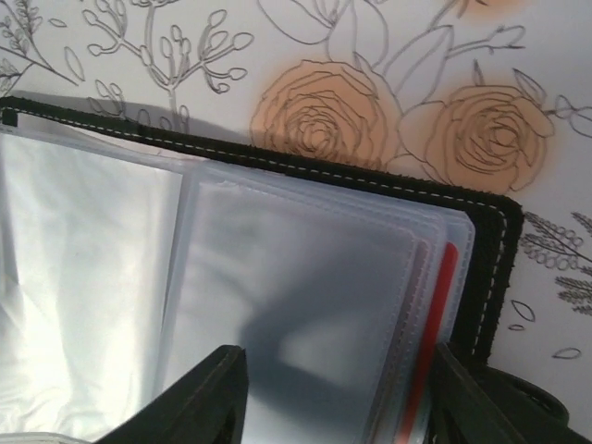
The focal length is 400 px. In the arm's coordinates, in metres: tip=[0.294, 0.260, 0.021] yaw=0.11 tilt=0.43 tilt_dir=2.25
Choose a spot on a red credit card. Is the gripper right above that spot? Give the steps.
Red credit card: at (452, 253)
Going straight down, the gripper lands at: (345, 362)
Gap right in the picture: about 0.025 m
Gap up in the picture: about 0.027 m
Picture right, in the arm's axes = (cos(yaw), sin(yaw)) = (cos(0.11), sin(0.11)) = (0.994, 0.110)
Picture up, in the arm's axes = (-sin(yaw), cos(yaw)) = (-0.110, 0.994)
Move = gap right * picture right + gap up * picture up = 0.025 * (0.994, 0.110) + 0.027 * (-0.110, 0.994) = (0.022, 0.030) m
New position = tip + move = (0.294, 0.260) + (0.022, 0.030) = (0.316, 0.290) m
Length of the move = sqrt(0.022^2 + 0.030^2) = 0.037 m
Lined up (within 0.02 m)? 0.037 >= 0.02, so no
